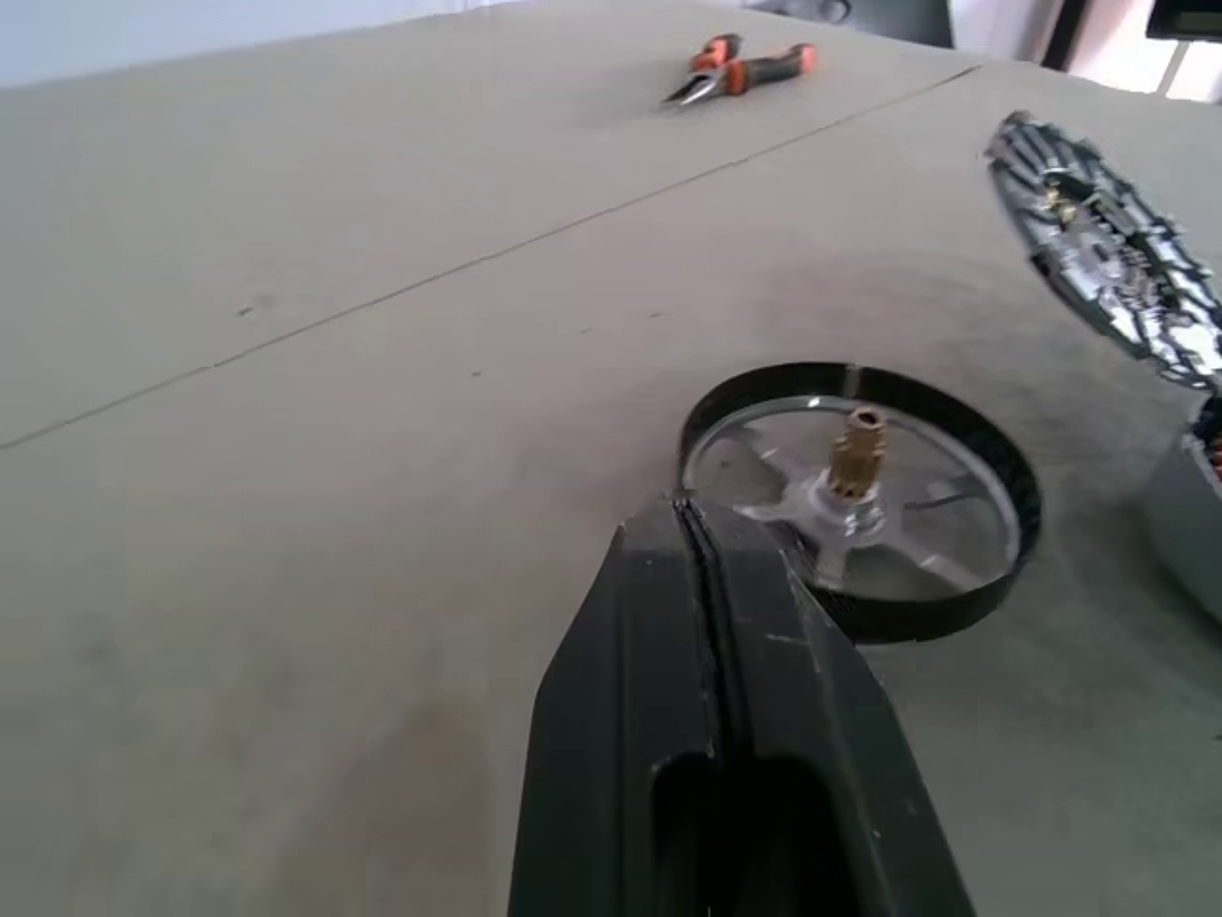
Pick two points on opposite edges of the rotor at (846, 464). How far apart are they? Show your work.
True size ≈ 8.7 cm
Endpoints: (745, 375), (999, 598)
Size in the image = sqrt((999 - 745)^2 + (598 - 375)^2) = 338 px
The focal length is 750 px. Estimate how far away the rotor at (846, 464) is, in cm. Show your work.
Depth = focal length * true size / size in the image = 750 * 8.7 / 338 = 19.3 cm
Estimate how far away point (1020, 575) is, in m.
0.180
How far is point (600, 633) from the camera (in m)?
0.069
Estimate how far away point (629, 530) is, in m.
0.082
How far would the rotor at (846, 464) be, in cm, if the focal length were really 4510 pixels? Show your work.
Depth = focal length * true size / size in the image = 4510 * 8.7 / 338 = 116.1 cm
